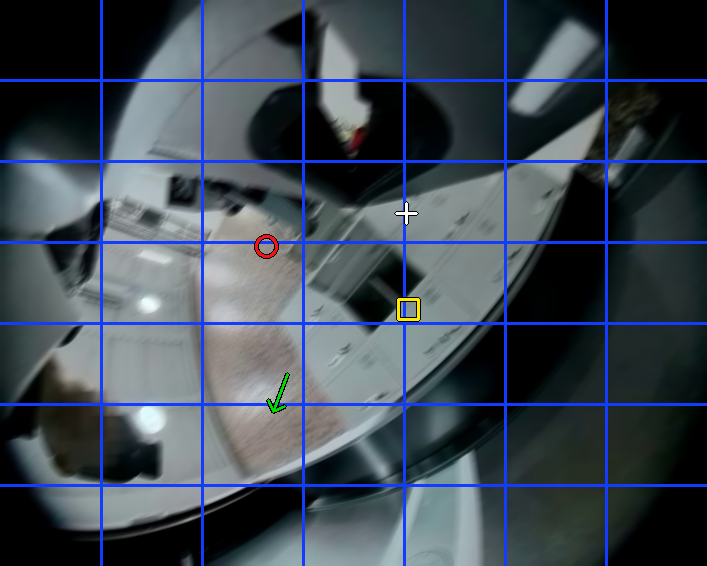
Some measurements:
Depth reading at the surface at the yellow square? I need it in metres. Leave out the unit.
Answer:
0.8
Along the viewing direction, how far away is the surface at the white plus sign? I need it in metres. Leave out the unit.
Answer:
0.9
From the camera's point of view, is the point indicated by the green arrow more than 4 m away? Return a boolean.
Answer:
false
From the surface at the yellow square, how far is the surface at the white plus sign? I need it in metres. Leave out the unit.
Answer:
0.5
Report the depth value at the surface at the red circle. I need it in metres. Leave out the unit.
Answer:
2.3
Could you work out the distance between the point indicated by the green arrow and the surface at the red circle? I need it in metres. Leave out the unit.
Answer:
2.2
